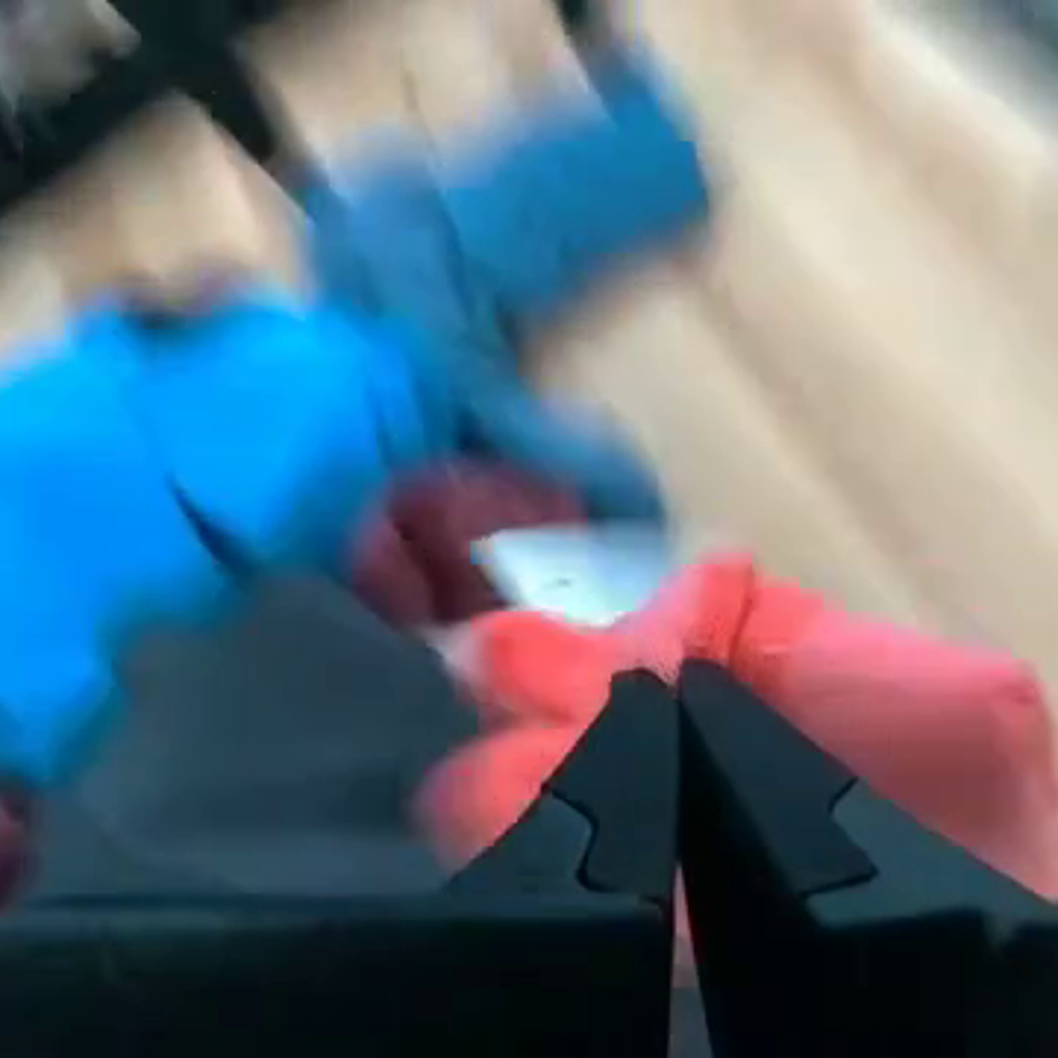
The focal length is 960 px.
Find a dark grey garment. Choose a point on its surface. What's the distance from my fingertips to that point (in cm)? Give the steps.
Where the fingertips would meet: pixel (683, 704), depth: about 11.0 cm
Dark grey garment: pixel (289, 718), depth: about 23.7 cm
Forward = object depth - fingertip depth = 23.7 - 11.0 = 12.7 cm
Right of the fingertips: about -8.6 cm
Down from the fingertips: about 2.6 cm
Straight-line distance = sqrt(forward^2 + right^2 + down^2) = sqrt(12.7^2 + (-8.6)^2 + 2.6^2) = 15.6 cm
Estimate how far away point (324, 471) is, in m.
0.282
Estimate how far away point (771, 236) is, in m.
0.345
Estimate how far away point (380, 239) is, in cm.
36.5
